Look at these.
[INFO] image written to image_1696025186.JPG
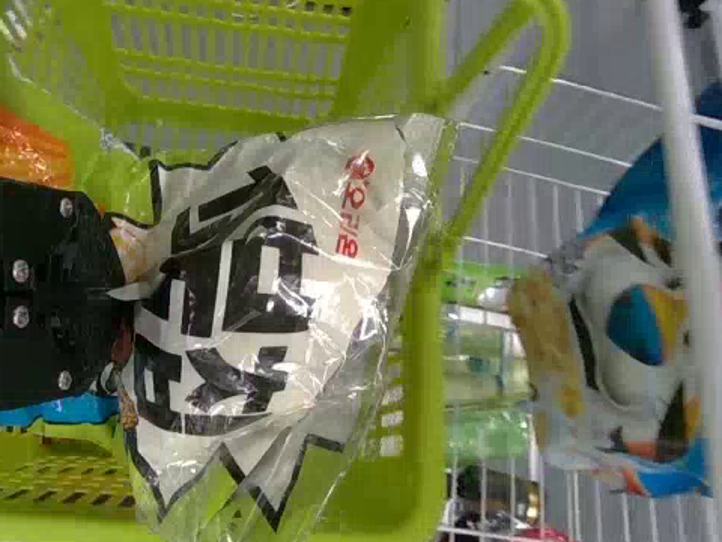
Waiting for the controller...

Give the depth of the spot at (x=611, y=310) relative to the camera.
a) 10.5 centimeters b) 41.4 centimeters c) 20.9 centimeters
b
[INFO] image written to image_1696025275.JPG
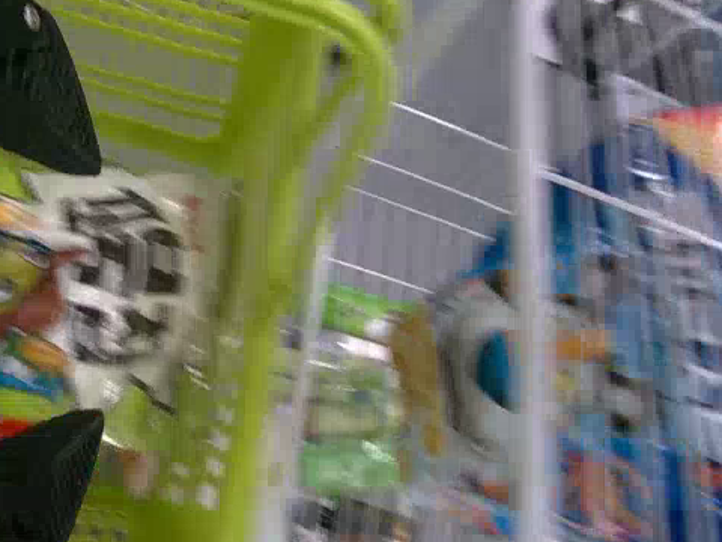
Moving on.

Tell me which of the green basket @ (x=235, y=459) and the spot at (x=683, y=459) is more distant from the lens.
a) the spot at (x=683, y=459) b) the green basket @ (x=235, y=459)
a
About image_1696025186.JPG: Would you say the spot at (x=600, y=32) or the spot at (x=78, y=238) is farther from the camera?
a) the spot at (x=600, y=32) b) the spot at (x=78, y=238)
a
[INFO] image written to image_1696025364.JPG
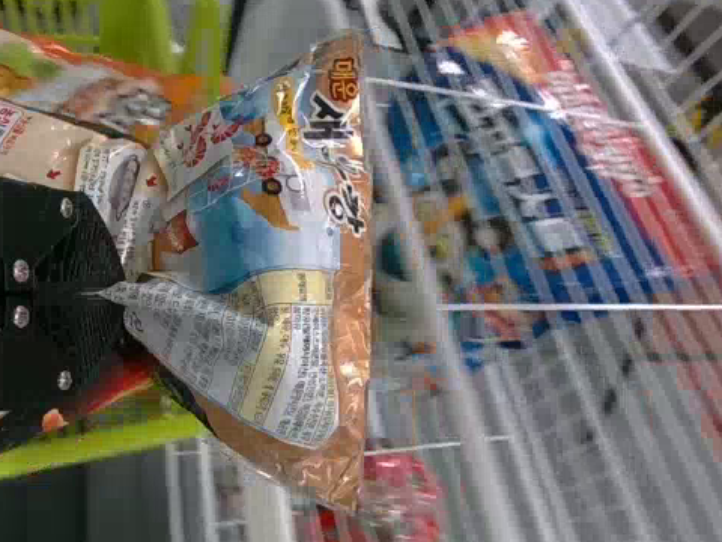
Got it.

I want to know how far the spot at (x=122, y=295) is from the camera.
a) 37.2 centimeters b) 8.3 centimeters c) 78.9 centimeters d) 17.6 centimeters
d
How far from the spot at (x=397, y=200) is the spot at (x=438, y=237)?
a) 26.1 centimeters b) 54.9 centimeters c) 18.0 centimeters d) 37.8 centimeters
c
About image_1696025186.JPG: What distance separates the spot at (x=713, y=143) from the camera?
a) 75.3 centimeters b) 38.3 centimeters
b
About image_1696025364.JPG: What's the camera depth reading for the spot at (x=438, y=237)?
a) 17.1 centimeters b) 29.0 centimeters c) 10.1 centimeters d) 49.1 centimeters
d
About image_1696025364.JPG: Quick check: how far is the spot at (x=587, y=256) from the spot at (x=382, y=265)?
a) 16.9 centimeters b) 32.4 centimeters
a
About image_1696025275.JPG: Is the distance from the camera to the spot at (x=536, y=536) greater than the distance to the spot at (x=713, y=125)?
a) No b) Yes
a
